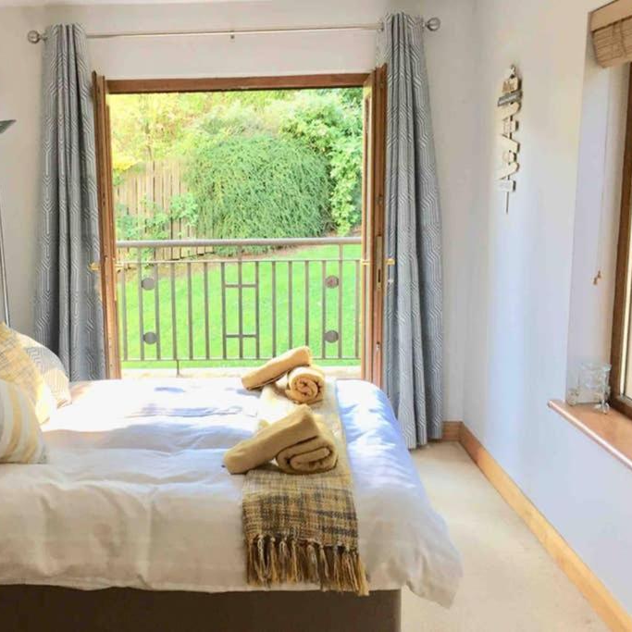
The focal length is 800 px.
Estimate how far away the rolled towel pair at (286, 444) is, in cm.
248.8
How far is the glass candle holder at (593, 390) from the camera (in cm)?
308.5
